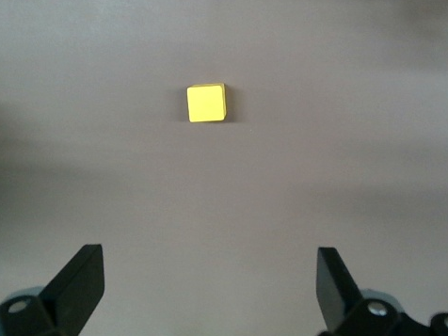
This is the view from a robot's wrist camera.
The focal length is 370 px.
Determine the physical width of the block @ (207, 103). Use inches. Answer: 2.2 inches
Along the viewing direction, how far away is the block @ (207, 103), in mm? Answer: 515 millimeters
